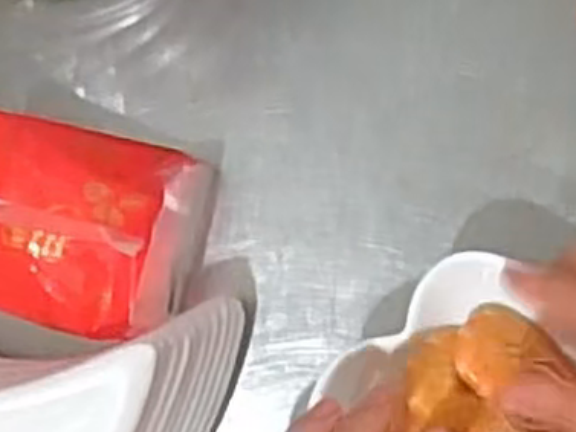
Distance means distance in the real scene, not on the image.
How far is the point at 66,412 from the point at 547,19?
0.30 metres

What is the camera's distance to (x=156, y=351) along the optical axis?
0.46m

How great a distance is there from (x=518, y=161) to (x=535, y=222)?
0.104ft

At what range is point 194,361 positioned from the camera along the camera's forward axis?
491mm

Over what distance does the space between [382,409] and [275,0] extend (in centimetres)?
24.3

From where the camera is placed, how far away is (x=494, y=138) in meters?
0.53

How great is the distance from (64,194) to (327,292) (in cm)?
13.8

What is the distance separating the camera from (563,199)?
52.0 centimetres

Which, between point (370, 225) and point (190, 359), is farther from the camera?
point (370, 225)

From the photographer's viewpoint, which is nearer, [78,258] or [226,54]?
[78,258]

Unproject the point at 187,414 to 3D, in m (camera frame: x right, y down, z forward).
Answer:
(-0.046, 0.091, 0.498)

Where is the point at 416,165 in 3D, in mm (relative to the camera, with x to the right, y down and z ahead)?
(65, -25, 532)

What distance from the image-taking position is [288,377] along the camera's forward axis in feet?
1.78

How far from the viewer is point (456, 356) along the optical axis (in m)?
0.45

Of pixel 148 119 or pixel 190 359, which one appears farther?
pixel 148 119

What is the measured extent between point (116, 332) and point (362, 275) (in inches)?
4.87

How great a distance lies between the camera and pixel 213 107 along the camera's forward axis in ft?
1.83

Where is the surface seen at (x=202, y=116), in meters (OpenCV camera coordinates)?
(-0.044, -0.051, 0.558)

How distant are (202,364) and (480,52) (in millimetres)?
205

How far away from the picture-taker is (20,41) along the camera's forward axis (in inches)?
22.90

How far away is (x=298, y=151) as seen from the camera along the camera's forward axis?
54.6 cm
